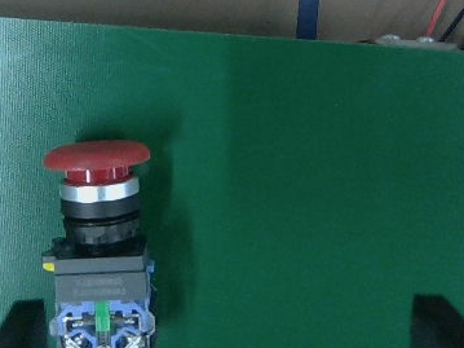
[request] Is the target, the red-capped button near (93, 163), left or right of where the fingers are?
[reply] Left, no doubt.
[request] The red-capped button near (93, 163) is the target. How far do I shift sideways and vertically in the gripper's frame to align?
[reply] You'd move 43 millimetres to the left and 27 millimetres up.
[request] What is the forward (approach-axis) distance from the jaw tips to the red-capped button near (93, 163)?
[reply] About 57 millimetres, forward only.
